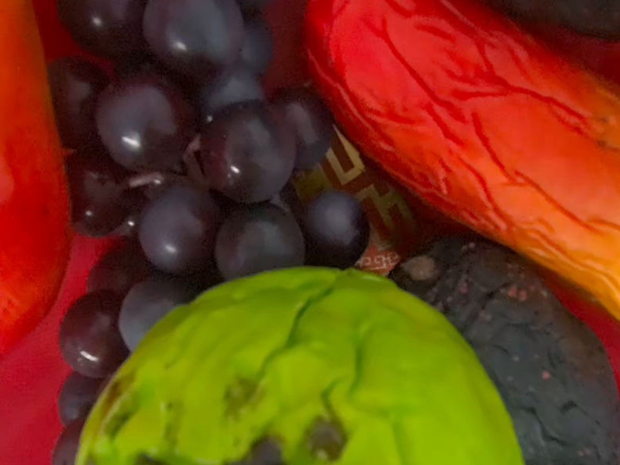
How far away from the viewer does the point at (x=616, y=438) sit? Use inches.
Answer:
4.8 inches
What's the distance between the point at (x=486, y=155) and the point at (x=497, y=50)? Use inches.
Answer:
0.8 inches
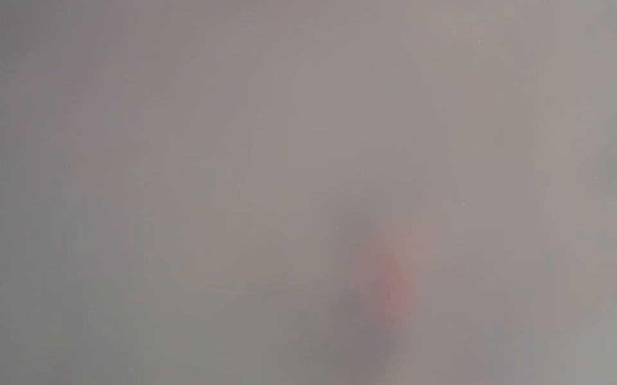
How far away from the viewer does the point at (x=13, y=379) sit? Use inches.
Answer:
7.9 inches
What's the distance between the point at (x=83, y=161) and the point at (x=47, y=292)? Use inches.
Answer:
2.2 inches
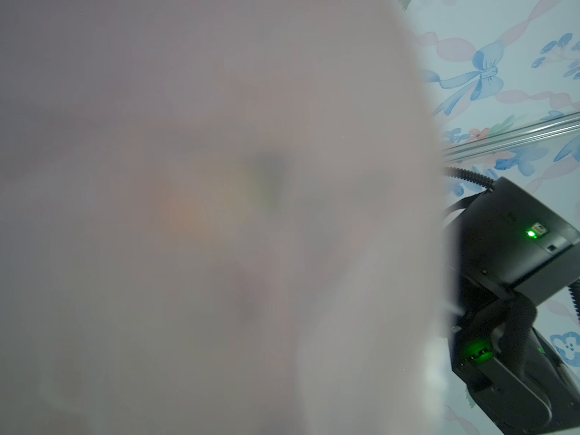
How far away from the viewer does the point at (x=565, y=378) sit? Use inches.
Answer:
6.1 inches
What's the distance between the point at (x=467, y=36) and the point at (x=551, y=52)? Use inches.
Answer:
7.4 inches
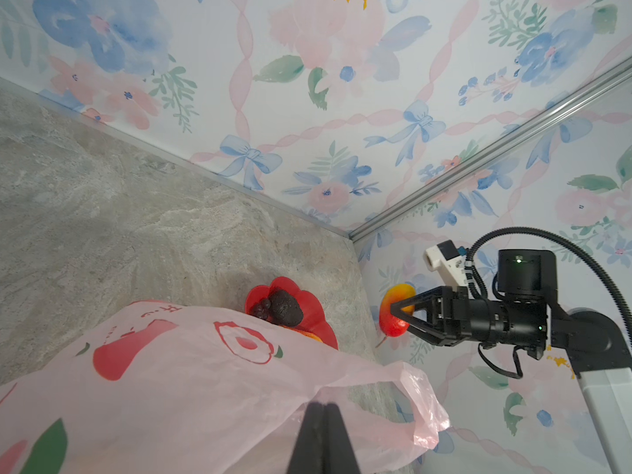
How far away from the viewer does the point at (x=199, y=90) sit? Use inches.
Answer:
20.9 inches
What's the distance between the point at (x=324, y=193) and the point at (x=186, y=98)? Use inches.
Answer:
16.3 inches
